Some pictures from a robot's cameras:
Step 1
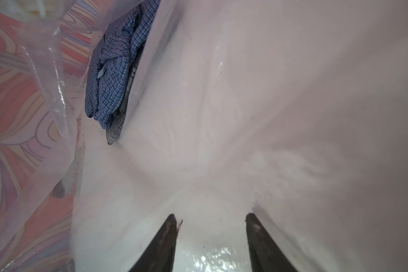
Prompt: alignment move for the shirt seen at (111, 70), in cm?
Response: left: 20.9, up: 6.0

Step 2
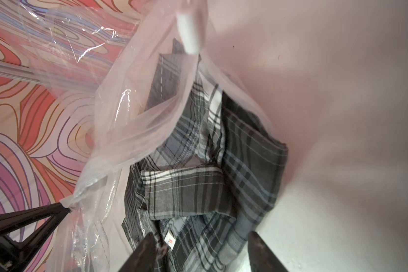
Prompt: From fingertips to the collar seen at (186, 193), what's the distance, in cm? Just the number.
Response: 7.1

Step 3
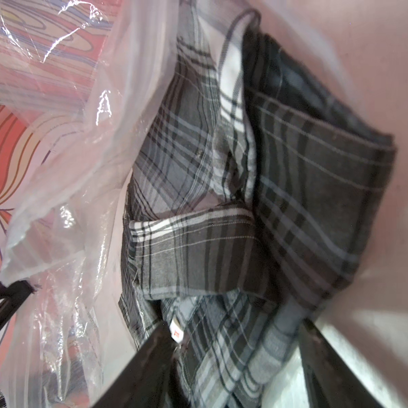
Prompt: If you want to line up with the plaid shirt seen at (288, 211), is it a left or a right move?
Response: right

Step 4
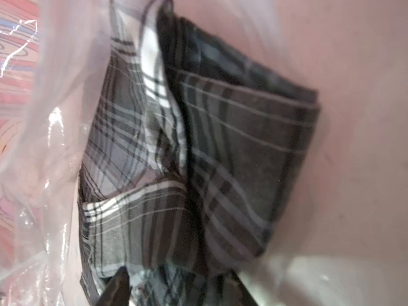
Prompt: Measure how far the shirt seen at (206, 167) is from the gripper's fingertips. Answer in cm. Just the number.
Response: 5.0

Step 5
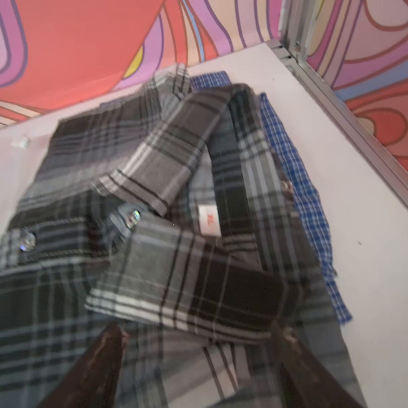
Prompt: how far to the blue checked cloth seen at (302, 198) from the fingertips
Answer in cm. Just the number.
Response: 13.9

